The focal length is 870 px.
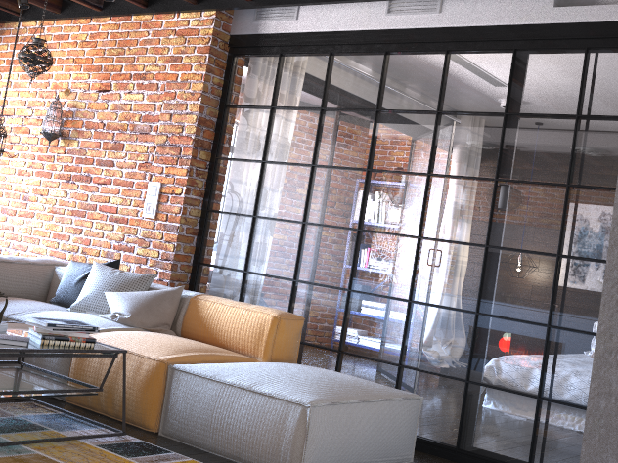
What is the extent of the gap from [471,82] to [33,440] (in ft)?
9.90

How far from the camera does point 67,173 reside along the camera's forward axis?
6.75 m

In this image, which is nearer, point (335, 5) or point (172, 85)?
point (335, 5)

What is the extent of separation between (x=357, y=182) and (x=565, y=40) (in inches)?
59.1

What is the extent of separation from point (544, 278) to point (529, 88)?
1.06m

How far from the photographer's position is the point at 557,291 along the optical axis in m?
4.54

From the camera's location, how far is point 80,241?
6.55 m

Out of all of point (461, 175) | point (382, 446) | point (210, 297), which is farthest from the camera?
point (210, 297)

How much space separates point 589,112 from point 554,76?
29 cm

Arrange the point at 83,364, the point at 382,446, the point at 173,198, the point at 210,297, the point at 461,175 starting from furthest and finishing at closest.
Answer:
the point at 173,198, the point at 210,297, the point at 461,175, the point at 83,364, the point at 382,446

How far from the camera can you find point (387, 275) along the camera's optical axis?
5.17 metres

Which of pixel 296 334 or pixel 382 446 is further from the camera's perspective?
pixel 296 334

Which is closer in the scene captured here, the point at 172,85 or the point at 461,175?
the point at 461,175

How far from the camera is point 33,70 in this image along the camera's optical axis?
6547 mm

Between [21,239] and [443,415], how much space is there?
12.6 ft

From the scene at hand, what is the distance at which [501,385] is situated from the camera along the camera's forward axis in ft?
15.3

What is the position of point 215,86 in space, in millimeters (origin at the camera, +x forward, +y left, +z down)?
(6090, 659, -1025)

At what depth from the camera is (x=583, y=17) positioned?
4.60 meters

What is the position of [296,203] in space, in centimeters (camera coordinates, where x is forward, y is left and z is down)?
(564, 8, -18)

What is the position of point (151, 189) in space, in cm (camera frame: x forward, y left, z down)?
(614, 112, -30)

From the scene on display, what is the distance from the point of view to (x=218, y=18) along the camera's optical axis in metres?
6.03

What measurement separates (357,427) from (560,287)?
134cm

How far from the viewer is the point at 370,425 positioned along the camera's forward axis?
4.16 meters
